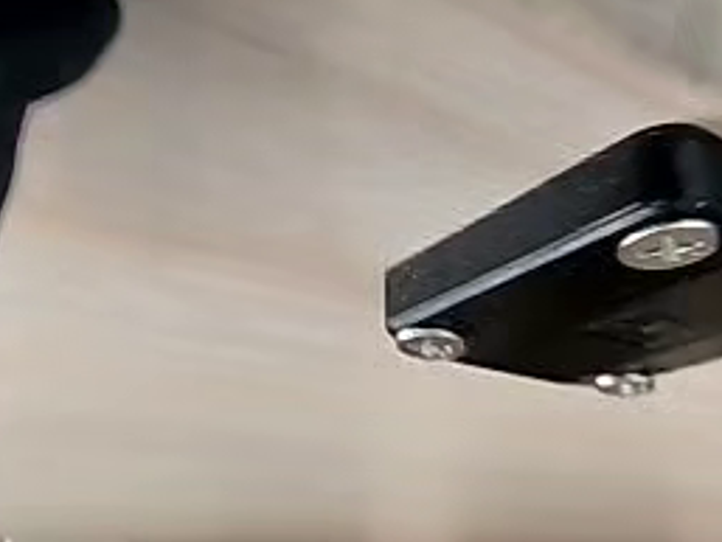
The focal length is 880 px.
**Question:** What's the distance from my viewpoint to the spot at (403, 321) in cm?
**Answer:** Approx. 11.1 centimetres

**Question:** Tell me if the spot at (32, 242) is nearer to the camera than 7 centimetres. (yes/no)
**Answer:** No

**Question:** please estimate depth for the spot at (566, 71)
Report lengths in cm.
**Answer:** Approx. 8.6 centimetres

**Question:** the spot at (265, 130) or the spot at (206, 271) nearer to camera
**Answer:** The spot at (265, 130)

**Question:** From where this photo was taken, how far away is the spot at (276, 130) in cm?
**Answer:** Approx. 8.4 centimetres

